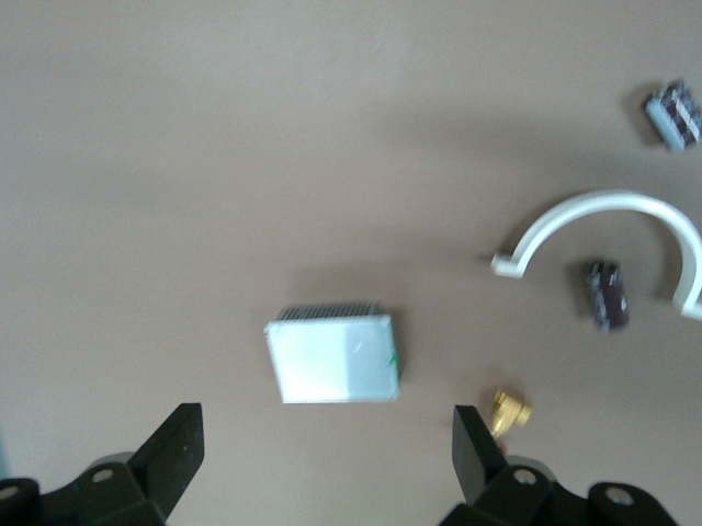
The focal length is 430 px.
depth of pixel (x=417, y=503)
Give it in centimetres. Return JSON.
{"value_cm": 56.2}
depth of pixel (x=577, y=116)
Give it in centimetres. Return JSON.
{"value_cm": 36.5}
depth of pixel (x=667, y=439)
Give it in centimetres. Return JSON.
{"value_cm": 46.9}
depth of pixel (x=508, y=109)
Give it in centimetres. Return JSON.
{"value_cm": 37.1}
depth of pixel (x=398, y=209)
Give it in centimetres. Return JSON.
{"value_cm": 41.9}
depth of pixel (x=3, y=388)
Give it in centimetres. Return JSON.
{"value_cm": 59.6}
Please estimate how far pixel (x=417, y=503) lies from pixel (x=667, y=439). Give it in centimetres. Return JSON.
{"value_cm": 30.6}
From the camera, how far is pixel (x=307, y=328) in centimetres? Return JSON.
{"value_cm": 43.9}
